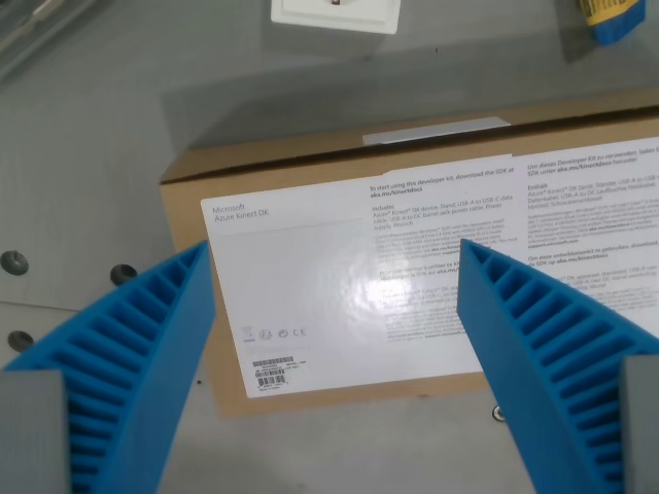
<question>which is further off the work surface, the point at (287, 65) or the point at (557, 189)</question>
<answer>It's the point at (557, 189).</answer>
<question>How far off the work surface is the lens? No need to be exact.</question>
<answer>The camera is at 14 in.</answer>
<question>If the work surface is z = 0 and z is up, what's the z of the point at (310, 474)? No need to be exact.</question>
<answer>It's 0 in up.</answer>
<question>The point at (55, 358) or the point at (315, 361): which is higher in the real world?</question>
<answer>It's the point at (55, 358).</answer>
